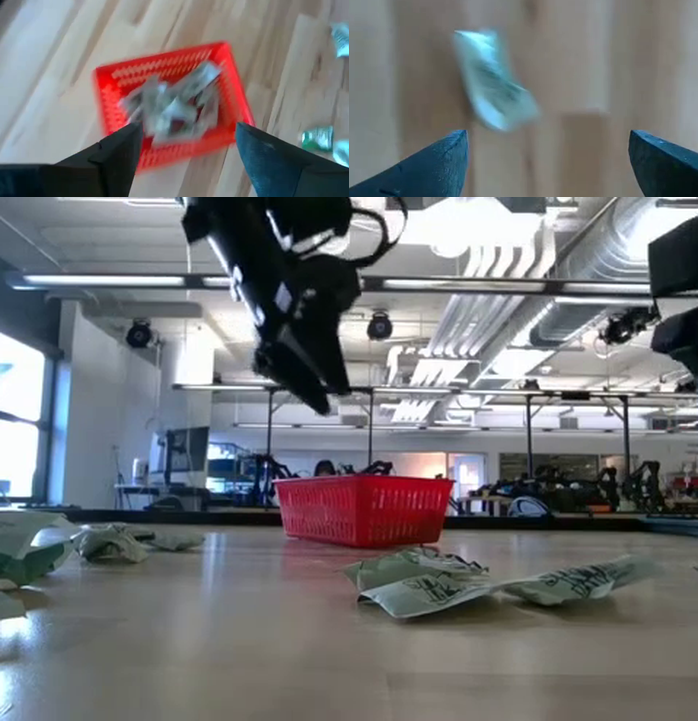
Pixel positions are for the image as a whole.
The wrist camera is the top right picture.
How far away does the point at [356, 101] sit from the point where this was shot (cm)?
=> Looks like 15.2cm.
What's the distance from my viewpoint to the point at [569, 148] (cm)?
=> Its depth is about 17.5cm.
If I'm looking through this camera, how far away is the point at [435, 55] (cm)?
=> It's roughly 15.5cm from the lens.
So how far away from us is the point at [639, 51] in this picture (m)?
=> 0.174m from the camera.
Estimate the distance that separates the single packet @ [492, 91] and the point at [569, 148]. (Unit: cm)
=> That's roughly 6.4cm.
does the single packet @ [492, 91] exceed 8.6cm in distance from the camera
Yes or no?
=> Yes.
